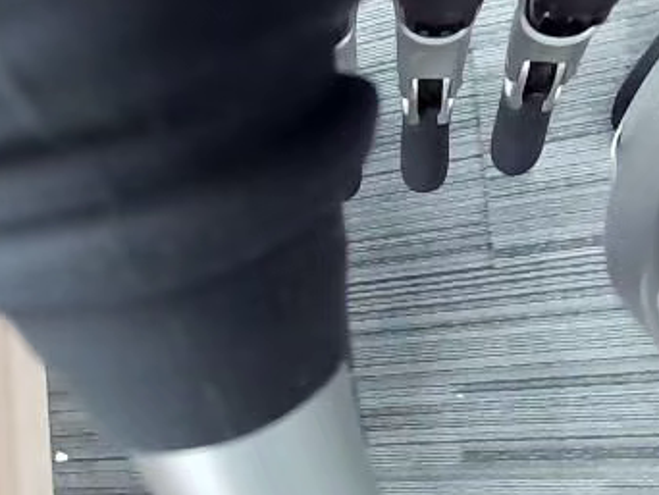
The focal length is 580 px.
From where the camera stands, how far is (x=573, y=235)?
54.7cm

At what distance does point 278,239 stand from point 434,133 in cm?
13.9

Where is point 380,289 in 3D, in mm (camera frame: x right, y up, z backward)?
(55, -45, -611)

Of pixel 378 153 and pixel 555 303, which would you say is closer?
pixel 555 303

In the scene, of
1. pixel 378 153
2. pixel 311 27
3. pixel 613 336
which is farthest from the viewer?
pixel 378 153

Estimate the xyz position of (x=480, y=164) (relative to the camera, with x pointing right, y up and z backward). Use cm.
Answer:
(15.3, 8.2, -58.9)

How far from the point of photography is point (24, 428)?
708 mm

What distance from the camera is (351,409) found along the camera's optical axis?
0.091 m

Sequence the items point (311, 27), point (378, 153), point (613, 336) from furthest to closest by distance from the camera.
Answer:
point (378, 153) > point (613, 336) > point (311, 27)

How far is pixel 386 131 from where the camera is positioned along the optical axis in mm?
629

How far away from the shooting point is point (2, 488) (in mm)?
685

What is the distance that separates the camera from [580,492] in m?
0.517

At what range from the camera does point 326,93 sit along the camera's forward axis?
0.067 meters

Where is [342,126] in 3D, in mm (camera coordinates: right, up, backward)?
(2, 14, -68)

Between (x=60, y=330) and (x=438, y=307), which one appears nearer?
(x=60, y=330)

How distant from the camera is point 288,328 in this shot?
8.1cm

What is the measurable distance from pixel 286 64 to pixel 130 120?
20 millimetres

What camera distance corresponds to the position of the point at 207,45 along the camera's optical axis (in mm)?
67

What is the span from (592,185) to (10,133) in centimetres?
55.7

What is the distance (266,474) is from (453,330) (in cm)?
51.6

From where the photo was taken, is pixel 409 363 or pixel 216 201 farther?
pixel 409 363

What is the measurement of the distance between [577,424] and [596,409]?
0.023m

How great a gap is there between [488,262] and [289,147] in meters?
0.532
